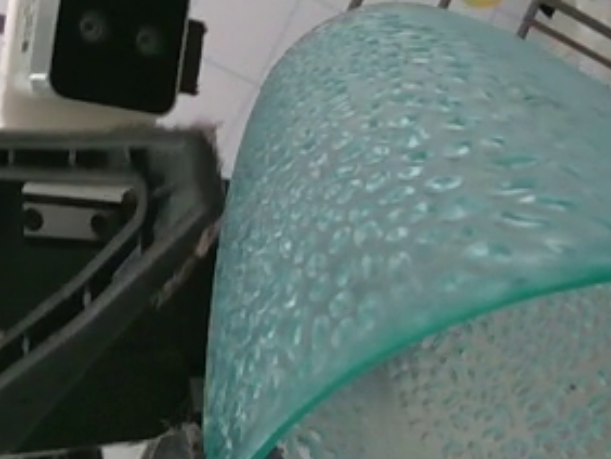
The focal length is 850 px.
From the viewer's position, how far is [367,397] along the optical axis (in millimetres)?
140

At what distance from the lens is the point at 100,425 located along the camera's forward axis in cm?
18.3

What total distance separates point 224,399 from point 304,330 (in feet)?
0.04

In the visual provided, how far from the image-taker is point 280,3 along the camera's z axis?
2.487ft

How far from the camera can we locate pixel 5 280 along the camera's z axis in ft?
0.54

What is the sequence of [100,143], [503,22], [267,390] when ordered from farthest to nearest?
[503,22] > [100,143] > [267,390]

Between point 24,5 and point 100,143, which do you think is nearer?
point 100,143

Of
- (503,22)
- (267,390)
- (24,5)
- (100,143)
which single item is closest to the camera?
(267,390)

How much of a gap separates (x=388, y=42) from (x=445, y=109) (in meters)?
0.03

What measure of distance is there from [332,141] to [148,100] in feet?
0.46

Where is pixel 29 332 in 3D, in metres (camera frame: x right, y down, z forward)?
(-0.048, 0.018, 0.145)

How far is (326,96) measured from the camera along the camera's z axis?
0.12 metres

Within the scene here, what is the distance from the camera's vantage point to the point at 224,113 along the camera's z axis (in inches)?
30.06

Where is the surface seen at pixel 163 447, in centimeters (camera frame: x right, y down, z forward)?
(-1.4, 2.2, 8.6)

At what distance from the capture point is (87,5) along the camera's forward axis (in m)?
0.22

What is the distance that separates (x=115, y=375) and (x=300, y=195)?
0.10 metres

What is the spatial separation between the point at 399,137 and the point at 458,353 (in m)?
0.06

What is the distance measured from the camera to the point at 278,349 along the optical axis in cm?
7.8

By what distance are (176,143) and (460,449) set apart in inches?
2.55

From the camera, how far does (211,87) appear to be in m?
0.76

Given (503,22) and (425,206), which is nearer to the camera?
(425,206)

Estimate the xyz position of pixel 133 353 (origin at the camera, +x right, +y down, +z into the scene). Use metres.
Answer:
(-0.038, 0.027, 0.187)

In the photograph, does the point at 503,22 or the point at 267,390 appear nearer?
the point at 267,390
